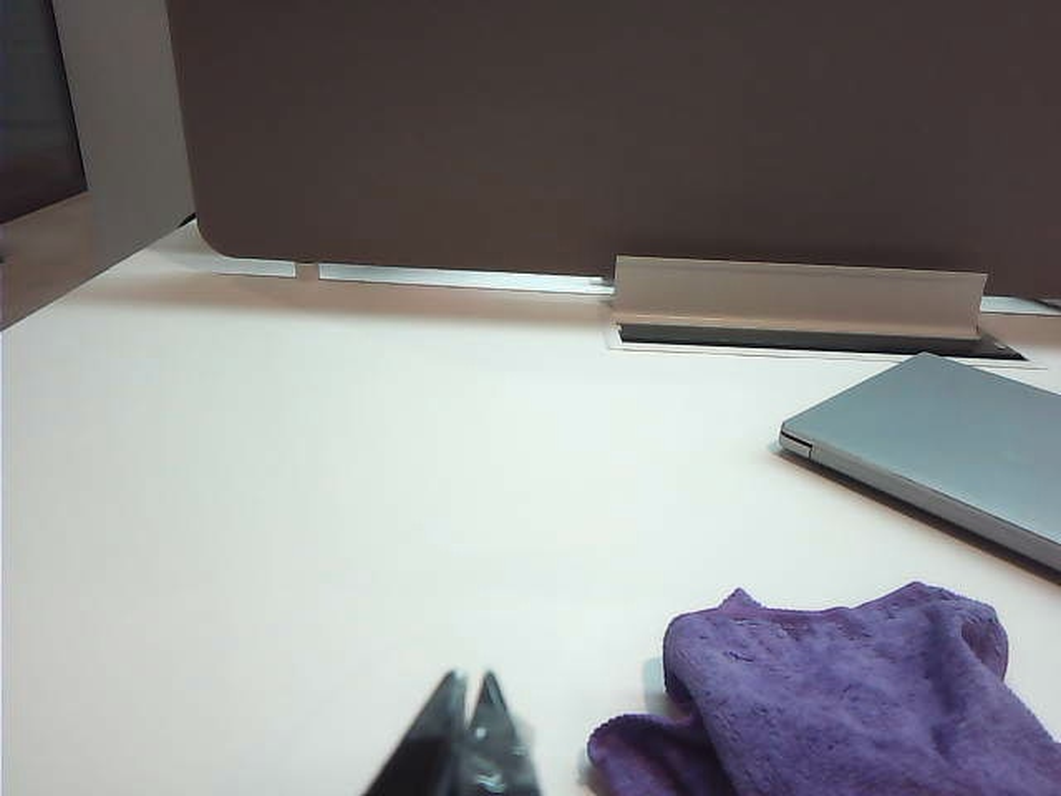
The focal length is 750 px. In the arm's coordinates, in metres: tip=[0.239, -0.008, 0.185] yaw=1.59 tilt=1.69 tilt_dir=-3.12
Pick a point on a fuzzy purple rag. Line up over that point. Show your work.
Fuzzy purple rag: pixel (882, 695)
Spot straight below the gripper: below the image
Error right in the image ≈ 0.143 m
Error up in the image ≈ 0.152 m
Image right, in the arm's axes = (cos(yaw), sin(yaw)) = (cos(1.59), sin(1.59)) = (-0.019, 1.000)
Image up, in the arm's axes = (-sin(yaw), cos(yaw)) = (-1.000, -0.019)
Move = error right * image right + error up * image up = 0.143 * (-0.019, 1.000) + 0.152 * (-1.000, -0.019) = (-0.155, 0.140) m
Target = tip + move = (0.239, -0.008) + (-0.155, 0.140) = (0.084, 0.132) m
Length of the move = sqrt((-0.155)^2 + 0.140^2) = 0.209 m
Lined up before the move (within 0.02 m)? 0.209 >= 0.02, so no
